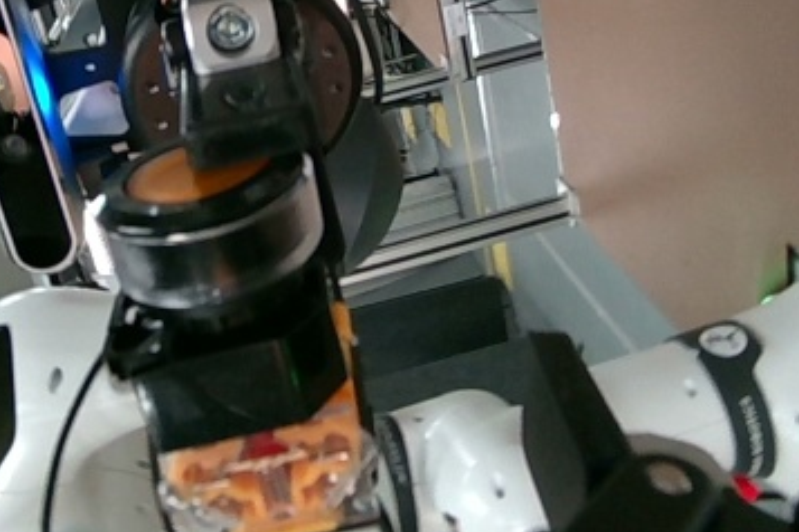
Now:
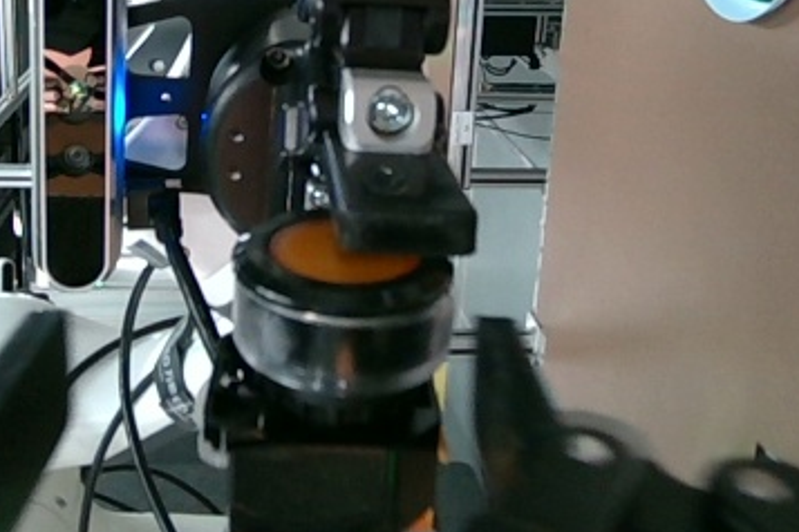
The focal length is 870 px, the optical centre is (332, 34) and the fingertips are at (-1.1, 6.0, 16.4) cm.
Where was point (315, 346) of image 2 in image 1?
[186, 265]
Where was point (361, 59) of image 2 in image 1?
out of view
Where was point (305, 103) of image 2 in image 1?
[163, 41]
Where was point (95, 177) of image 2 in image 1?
[39, 161]
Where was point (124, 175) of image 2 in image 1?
[69, 152]
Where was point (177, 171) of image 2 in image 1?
[123, 134]
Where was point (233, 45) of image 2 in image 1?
[136, 1]
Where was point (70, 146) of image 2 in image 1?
[5, 137]
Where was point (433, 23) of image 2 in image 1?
out of view
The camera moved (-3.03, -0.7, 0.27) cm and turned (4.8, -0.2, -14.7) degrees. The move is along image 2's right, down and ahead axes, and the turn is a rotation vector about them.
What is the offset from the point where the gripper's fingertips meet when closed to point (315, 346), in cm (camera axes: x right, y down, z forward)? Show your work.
Same point in image 1: (186, 265)
Lens distortion: small
Without the rotation = (186, 265) rotated by (-4.8, 0.2, 14.7) degrees = (121, 298)
Shift in x = 121 - 315 = -194 px
Pixels from centre = 121 - 332 = -211 px
Depth = (focal length * move right - pixels from centre * move ahead) / shift = (870 * (-3.03) - (-211) * 0.27) / (-194) = (-2636.1 - (-56.97)) / (-194) = -2579.13 / (-194) = 13.3 cm
Right of the camera = (x - centre x) * depth / focal length = (315 - 332) * 13.3 / 870 = -0.3 cm
Down from the camera = (y - centre y) * depth / focal length = (346 - 34) * 13.3 / 870 = 4.8 cm
Offset = (right, down, depth) - fingertips = (-0.3, 4.8, 13.3) - (-1.1, 6.0, 16.4) = (0.8, -1.2, -3.1) cm
Would the fingertips close on that exact spot? maybe
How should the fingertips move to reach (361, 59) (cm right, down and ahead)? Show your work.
Same point in image 1: out of view, so can't triangulate
Depth by eye ≈ 17.2 cm
Right of the camera = (x - centre x) * depth / focal length = (361 - 332) * 17.2 / 870 = 0.6 cm
Down from the camera = (y - centre y) * depth / focal length = (59 - 34) * 17.2 / 870 = 0.5 cm
Offset = (right, down, depth) - fingertips = (0.6, 0.5, 17.2) - (-1.1, 6.0, 16.4) = (1.7, -5.5, 0.8) cm
Would the fingertips close on that exact spot? no
